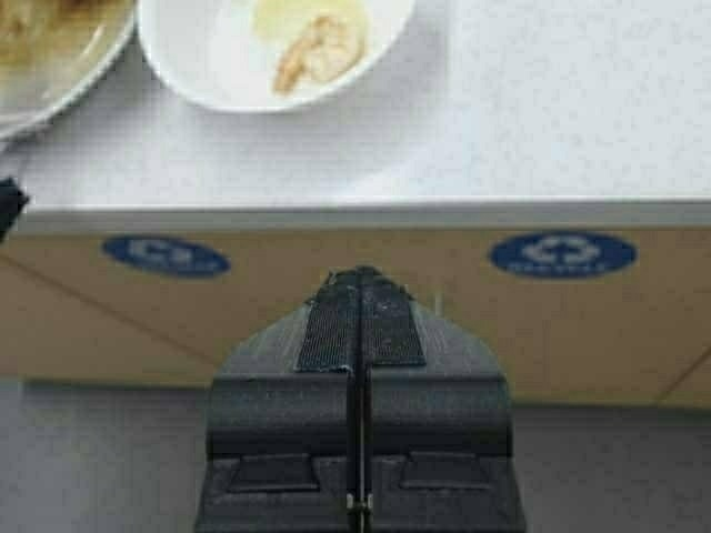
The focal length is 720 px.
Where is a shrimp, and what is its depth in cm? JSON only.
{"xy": [329, 47], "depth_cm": 40.1}
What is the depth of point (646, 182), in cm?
34.9
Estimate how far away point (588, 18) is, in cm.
37.6
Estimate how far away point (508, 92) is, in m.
0.375
